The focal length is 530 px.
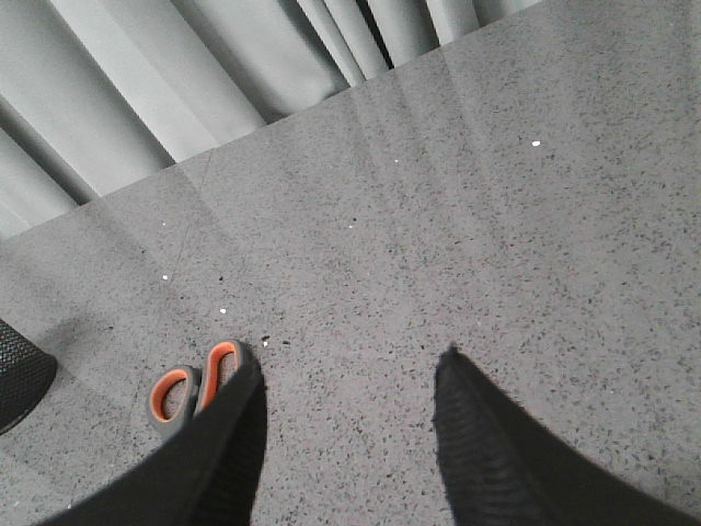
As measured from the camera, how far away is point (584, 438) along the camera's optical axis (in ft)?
0.787

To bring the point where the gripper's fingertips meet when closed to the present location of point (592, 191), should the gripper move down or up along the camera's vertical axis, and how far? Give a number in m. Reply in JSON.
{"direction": "up", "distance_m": 0.070}

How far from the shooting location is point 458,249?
35.8cm

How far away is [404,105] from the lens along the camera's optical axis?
53.5 cm

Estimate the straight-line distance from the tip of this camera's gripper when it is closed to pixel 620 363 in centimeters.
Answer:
18.9

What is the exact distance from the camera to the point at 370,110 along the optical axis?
1.832 feet

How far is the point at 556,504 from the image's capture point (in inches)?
2.47

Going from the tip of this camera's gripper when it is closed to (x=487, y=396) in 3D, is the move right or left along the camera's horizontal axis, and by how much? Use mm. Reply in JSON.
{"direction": "right", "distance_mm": 22}

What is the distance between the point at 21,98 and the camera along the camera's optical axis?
0.615 metres

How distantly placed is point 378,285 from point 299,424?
10.6 centimetres

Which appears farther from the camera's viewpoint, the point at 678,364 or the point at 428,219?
the point at 428,219

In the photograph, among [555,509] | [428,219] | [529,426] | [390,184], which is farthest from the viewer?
[390,184]

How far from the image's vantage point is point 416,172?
44.3 cm

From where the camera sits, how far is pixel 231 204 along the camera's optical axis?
0.543 m

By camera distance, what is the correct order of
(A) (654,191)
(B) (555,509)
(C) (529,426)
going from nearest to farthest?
(B) (555,509) → (C) (529,426) → (A) (654,191)

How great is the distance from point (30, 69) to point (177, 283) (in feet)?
1.081

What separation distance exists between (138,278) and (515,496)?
1.651ft

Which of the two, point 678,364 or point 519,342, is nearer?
point 678,364

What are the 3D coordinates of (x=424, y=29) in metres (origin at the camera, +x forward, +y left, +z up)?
(0.618, -0.080, 0.255)

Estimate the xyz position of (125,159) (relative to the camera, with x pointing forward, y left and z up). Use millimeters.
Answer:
(683, 290, 117)

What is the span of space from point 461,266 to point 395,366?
0.262 ft

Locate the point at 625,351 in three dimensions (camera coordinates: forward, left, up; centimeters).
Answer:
(26.0, -13.1, -4.8)

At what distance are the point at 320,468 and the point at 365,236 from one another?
0.181 metres

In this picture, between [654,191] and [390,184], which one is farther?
[390,184]

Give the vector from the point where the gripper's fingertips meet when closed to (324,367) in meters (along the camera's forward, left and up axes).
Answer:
(0.217, 0.019, -0.041)

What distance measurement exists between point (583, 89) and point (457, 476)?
40.2 centimetres

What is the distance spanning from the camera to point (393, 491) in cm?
26.0
